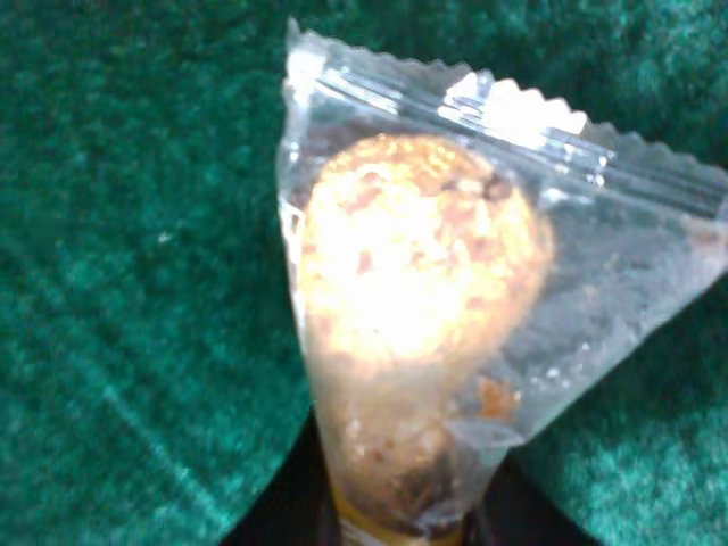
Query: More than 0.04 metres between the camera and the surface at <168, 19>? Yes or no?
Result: yes
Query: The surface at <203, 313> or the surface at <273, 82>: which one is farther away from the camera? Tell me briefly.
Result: The surface at <203, 313> is the more distant one.
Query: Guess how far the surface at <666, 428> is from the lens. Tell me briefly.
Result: Roughly 0.140 metres.
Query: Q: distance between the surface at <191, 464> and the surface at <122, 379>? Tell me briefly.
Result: approx 0.026 metres
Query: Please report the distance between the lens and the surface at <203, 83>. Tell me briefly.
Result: The surface at <203, 83> sits about 0.107 metres away.
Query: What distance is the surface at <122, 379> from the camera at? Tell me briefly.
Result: Looks like 0.138 metres.
